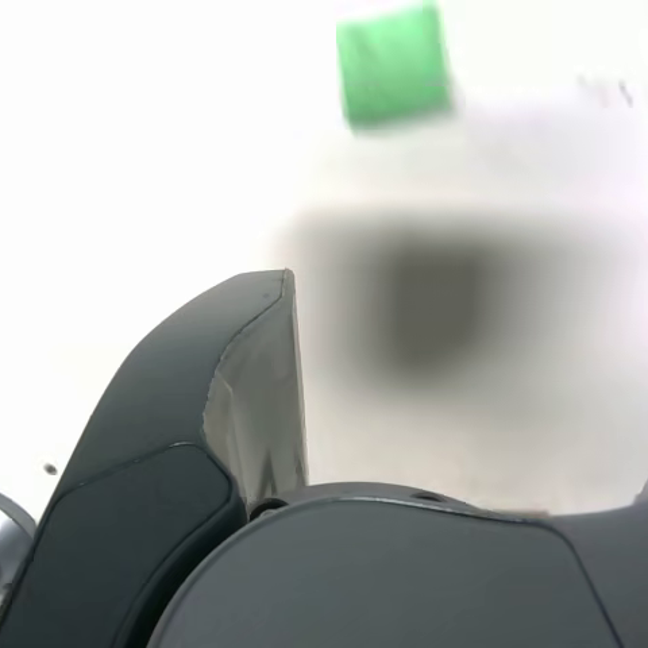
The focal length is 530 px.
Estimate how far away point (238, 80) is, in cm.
23.9
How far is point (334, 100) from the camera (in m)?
0.239
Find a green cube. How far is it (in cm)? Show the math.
Location: (393, 65)
Opposite edges: (341, 73), (446, 57)
Size in pixels = sqrt((446 - 341)**2 + (73 - 57)**2) = 106 px
True size ~ 4.6 cm
Distance from the camera = focal length * true size / size in pixels = 530 * 4.6 / 106 = 23.0 cm
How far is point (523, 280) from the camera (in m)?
0.269
